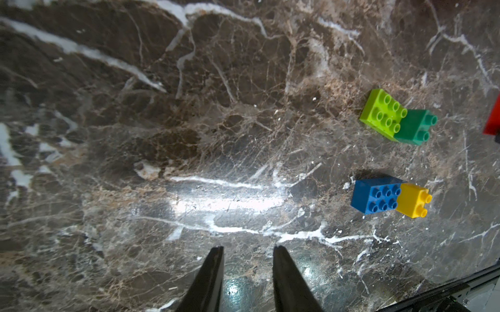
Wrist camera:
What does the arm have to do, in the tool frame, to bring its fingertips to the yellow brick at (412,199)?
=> right 18 centimetres; down 4 centimetres; forward 9 centimetres
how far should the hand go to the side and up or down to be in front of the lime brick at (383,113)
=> right 14 centimetres; up 4 centimetres
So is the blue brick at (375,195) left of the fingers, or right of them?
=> right
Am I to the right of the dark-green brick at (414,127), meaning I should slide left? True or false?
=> false
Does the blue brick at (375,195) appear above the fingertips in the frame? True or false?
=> true
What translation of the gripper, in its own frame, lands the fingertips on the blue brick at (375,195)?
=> right 14 centimetres; down 3 centimetres; forward 9 centimetres
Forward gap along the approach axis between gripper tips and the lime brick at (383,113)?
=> 12 centimetres
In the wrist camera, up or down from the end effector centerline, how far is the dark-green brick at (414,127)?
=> up 3 centimetres
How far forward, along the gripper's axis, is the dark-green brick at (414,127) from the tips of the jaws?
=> 11 centimetres
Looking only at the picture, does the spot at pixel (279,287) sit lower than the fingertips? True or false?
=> true
